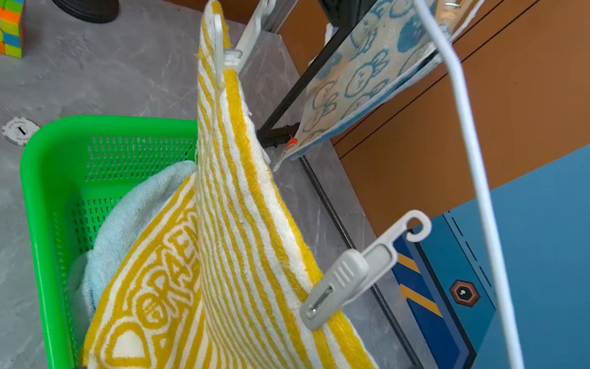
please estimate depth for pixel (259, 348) 206 mm
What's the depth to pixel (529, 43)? 545 mm
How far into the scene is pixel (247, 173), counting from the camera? 195 mm
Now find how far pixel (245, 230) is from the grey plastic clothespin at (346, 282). 73 mm
